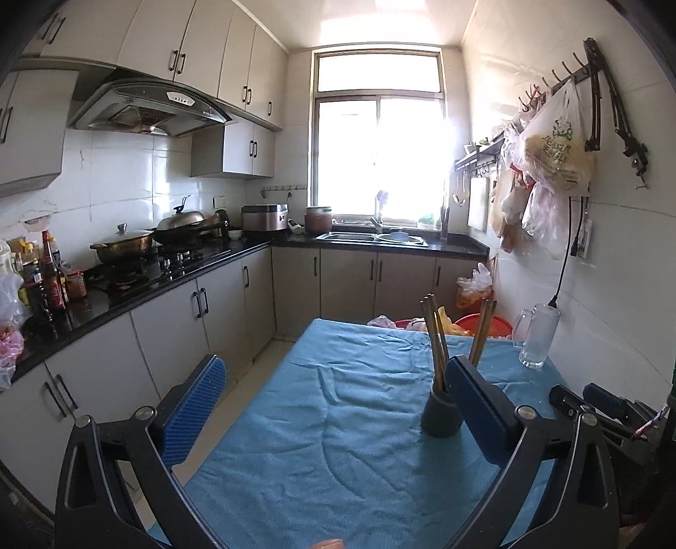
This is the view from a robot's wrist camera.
distance camera the surface at (x=417, y=309) I'd say 164.4 centimeters.
Could you check which is nearer to the camera, the surface at (x=234, y=480) or the surface at (x=418, y=356)? Going with the surface at (x=234, y=480).
Depth to the surface at (x=533, y=162), please. It's roughly 51.8 centimeters from the lens.
Which is the more faraway one, the surface at (x=243, y=212) or the surface at (x=278, y=375)? Farther: the surface at (x=243, y=212)
What depth does the camera see the surface at (x=233, y=236) at? It's about 178.1 centimeters away.
Please compute the straight-line distance between the surface at (x=243, y=212) and the surface at (x=418, y=356). 155.0 centimeters or so.
Taking depth into account, what's the distance between the surface at (x=278, y=375) and the surface at (x=234, y=480)? Looks like 26.1 centimeters.
